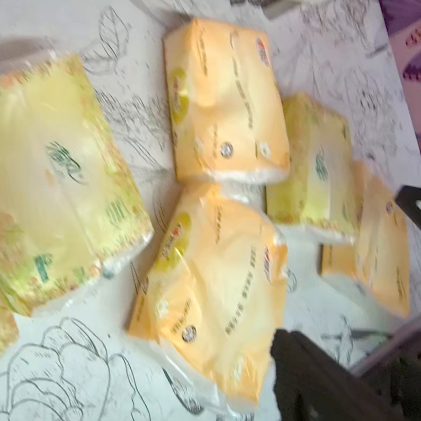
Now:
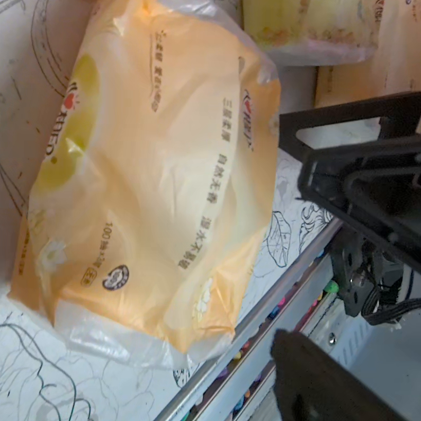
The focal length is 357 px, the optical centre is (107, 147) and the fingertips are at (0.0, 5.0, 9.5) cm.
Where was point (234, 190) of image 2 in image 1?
[257, 300]
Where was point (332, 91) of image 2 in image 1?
[332, 264]
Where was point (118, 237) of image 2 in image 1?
[193, 308]
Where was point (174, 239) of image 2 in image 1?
[223, 314]
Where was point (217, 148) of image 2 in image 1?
[247, 268]
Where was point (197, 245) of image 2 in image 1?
[236, 319]
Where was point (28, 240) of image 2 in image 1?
[144, 301]
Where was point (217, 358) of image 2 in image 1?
out of view
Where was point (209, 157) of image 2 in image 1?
[243, 272]
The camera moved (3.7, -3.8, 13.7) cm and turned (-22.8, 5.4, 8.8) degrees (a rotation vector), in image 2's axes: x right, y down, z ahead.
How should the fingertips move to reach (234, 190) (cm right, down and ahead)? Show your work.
In image 1: (257, 300)
Lens distortion: small, but non-square pixels can throw off triangulation
Depth ~ 13.8 cm
Right of the camera = (x - centre x) * depth / focal length = (234 - 107) * 13.8 / 357 = 4.9 cm
Down from the camera = (y - centre y) * depth / focal length = (190 - 147) * 13.8 / 357 = 1.7 cm
Offset = (right, down, depth) - fingertips = (4.9, 1.7, 13.8) - (0.0, 5.0, 9.5) = (4.9, -3.3, 4.3) cm
Is that point where the fingertips would close? no
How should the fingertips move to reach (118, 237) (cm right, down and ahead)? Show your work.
In image 1: (193, 308)
Lens distortion: small, but non-square pixels can throw off triangulation
Depth ~ 12.1 cm
Right of the camera ~ 0.4 cm
Down from the camera ~ 2.9 cm
Offset = (right, down, depth) - fingertips = (0.4, 2.9, 12.1) - (0.0, 5.0, 9.5) = (0.4, -2.1, 2.6) cm
Is that point where the fingertips would close? no
